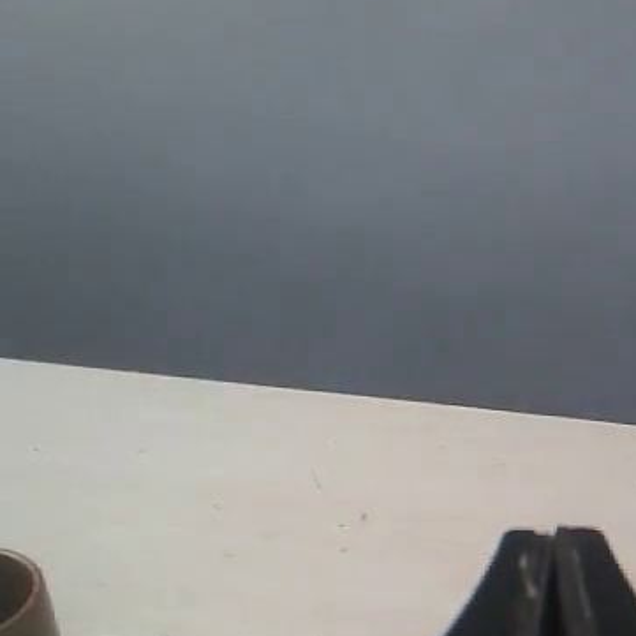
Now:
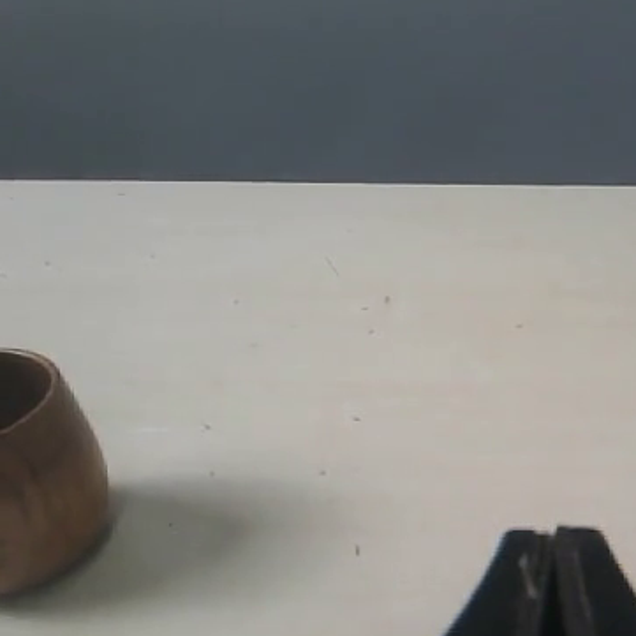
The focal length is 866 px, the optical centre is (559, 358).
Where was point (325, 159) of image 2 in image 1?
[317, 368]
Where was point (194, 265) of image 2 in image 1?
[180, 468]
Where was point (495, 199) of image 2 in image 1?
[479, 427]
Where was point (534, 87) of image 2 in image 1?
[524, 322]
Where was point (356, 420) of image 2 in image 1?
out of view
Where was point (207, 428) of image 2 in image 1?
out of view
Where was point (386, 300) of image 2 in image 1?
[364, 520]
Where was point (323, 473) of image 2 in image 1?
out of view
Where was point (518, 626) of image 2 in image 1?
on the gripper
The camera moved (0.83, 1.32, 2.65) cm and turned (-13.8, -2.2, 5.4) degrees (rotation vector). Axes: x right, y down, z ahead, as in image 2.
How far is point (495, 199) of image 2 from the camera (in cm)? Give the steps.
In image 1: (479, 427)
Lens distortion: small
With the camera's turn undone = (479, 427) rotated by (13.8, 2.2, -5.4) degrees = (509, 223)
Parallax in y = 223 − 199 = 24 px
Pixels from centre = 223 − 358 = -135 px
Depth = (focal length × move down − pixels from centre × move ahead) ÷ parallax = (866 × 1.32 − (-135) × 2.65) ÷ 24 = (1143.12 − (-357.75)) ÷ 24 = 1500.87 ÷ 24 = 62.5 cm
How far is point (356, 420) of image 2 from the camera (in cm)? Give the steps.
In image 1: out of view, so can't triangulate
Depth by eye ≈ 42.2 cm
